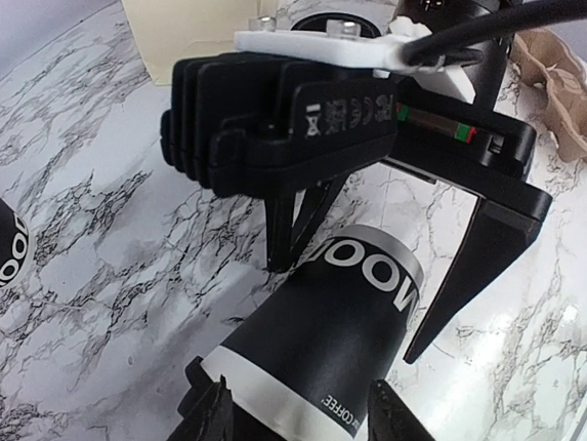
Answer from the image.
How far does the spot at pixel column 362, row 378 lie from the point of view of this shot, in centimeters?
It's about 13.1 cm away.
Give me the depth of the spot at pixel column 57, row 297. Report lengths in centimeters.
21.5 cm, roughly.
What's the depth to the spot at pixel column 67, row 138, in centimeters?
Estimated at 27.8 cm.
For my depth test, please say which of the spot at pixel column 303, row 347 and the spot at pixel column 274, row 283 is the farther object.
I think the spot at pixel column 274, row 283.
What is the depth value of the spot at pixel column 344, row 66, in centimeters?
About 6.1 cm.
What's the range from the camera to the spot at pixel column 360, row 363, in centimeters?
The spot at pixel column 360, row 363 sits about 13.2 cm away.
